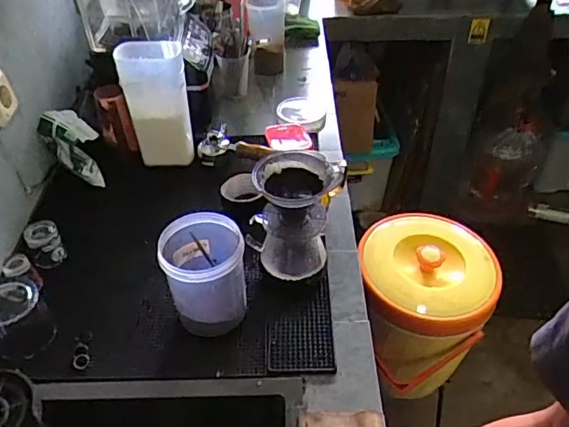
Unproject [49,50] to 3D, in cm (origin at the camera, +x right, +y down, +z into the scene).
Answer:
(-47.7, -33.1, 104.8)

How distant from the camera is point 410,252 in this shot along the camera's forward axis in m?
1.071

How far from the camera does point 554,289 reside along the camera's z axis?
6.000 ft

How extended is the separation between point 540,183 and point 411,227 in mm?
1336

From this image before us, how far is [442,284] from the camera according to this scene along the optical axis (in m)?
1.027

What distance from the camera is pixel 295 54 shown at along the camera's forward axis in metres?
1.442

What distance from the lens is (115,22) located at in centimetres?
103.4

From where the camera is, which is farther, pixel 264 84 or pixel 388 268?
pixel 264 84

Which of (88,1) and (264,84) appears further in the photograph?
(264,84)

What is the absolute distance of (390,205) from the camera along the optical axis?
220.7 cm

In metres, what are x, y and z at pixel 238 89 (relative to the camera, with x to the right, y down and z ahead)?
(-0.113, -0.303, 1.256)

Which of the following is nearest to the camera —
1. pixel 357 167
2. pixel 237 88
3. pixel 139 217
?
pixel 139 217

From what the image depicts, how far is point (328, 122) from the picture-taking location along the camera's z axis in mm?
1172

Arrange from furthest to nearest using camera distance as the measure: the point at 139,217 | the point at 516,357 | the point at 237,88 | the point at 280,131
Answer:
1. the point at 516,357
2. the point at 237,88
3. the point at 280,131
4. the point at 139,217

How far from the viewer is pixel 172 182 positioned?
1032 millimetres

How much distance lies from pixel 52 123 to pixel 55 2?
26.7 cm

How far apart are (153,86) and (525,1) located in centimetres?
134.3

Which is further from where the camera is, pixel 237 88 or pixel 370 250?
pixel 237 88

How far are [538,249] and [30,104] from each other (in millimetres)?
1852

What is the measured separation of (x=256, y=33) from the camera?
4.475 feet

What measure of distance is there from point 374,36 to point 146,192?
1042 mm

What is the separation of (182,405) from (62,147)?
53.2 cm

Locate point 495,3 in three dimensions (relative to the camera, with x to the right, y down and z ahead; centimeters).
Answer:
(68.1, -67.7, 165.4)
